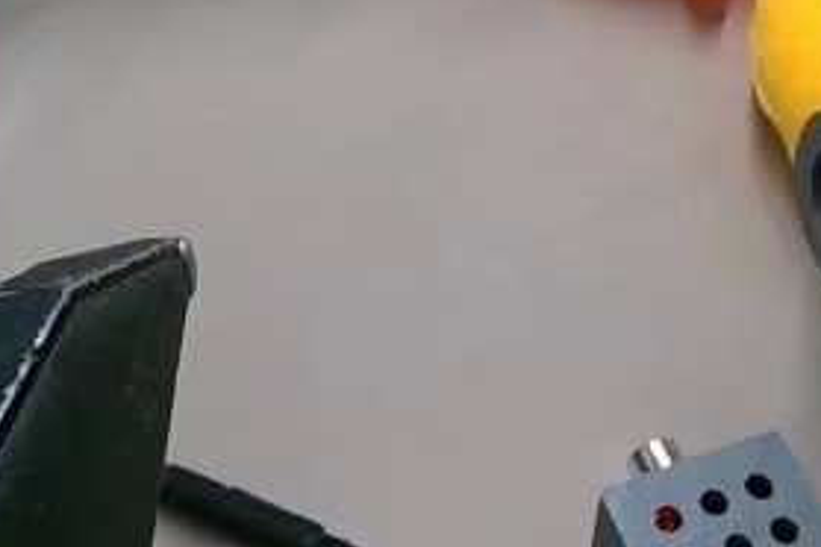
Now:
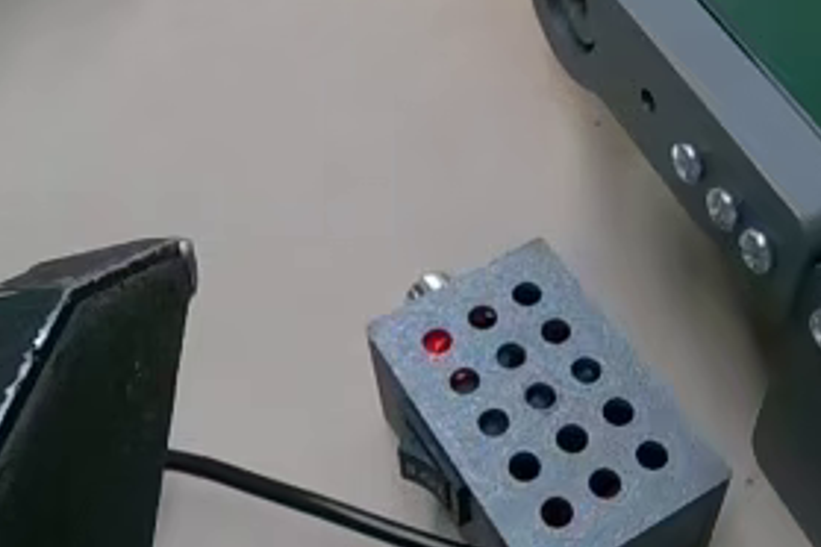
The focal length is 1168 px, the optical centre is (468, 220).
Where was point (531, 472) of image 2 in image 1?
out of view
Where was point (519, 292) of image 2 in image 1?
[752, 483]
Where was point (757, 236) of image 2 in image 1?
out of view
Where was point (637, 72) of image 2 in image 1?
out of view
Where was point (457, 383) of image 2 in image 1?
out of view
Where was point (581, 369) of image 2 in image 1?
out of view
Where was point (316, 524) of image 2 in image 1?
out of view
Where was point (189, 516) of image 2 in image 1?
out of view
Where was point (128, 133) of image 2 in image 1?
[372, 240]
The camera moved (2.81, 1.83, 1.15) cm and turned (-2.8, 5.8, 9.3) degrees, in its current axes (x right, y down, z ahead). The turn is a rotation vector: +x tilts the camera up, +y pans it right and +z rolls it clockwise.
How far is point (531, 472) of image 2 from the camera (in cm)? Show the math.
Same point in image 1: out of view, so can't triangulate
Depth ≈ 19.9 cm
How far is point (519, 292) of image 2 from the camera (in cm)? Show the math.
Same point in image 1: (752, 483)
Lens distortion: small
Without the rotation = (752, 483) rotated by (2.8, -5.8, -9.3) degrees = (661, 381)
Parallax in x = 661 - 519 = 142 px
Pixels from centre = 661 - 468 = 193 px
Depth = (focal length * move right - pixels from centre * move ahead) / parallax = (1168 * 2.81 - 193 * 1.15) / 142 = (3282.08 - 221.95) / 142 = 3060.13 / 142 = 21.6 cm
